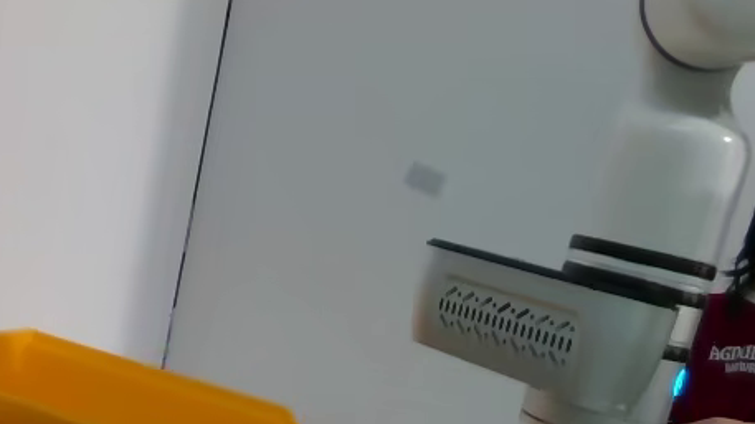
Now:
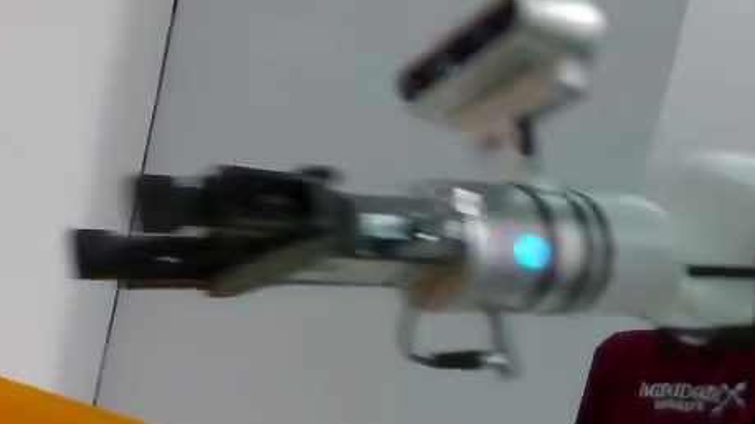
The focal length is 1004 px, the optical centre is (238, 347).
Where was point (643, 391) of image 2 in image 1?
[713, 355]
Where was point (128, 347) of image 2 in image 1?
[194, 315]
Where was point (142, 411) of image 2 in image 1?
[210, 378]
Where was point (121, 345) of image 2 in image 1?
[188, 313]
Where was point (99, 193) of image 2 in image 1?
[165, 163]
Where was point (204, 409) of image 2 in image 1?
[270, 375]
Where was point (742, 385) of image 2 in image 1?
out of view
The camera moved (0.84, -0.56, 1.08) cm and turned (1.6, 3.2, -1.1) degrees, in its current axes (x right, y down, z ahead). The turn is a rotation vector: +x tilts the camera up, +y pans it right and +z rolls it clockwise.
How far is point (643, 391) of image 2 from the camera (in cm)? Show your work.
Same point in image 1: (713, 355)
Lens distortion: small
With the camera's turn undone = (713, 355) rotated by (-1.6, -3.2, 1.1) degrees = (646, 391)
Parallax in x = 646 - 643 = 3 px, too small to triangulate
Depth by eye ≈ 202.0 cm
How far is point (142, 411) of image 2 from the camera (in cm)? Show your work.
Same point in image 1: (210, 378)
Lens distortion: small
With the camera's turn undone = (210, 378) rotated by (-1.6, -3.2, 1.1) degrees = (153, 405)
Parallax in x = 153 - 142 = 11 px
Pixels from centre = 153 - 238 = -85 px
Depth = (focal length · move right - pixels from centre · move ahead) / parallax = (1004 · 0.84 - (-85) · 1.08) / 11 = (843.36 - (-91.8)) / 11 = 935.16 / 11 = 85.0 cm
